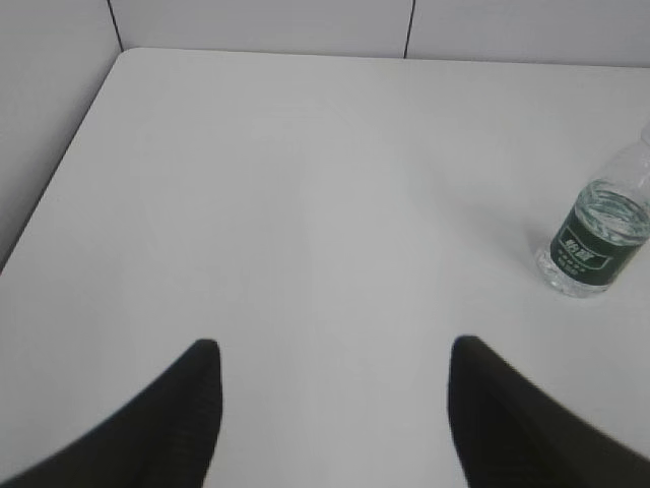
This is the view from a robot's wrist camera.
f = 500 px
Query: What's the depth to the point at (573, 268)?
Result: ~41.7 cm
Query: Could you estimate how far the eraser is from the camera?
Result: I don't see an eraser.
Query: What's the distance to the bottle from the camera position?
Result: ~39.7 cm
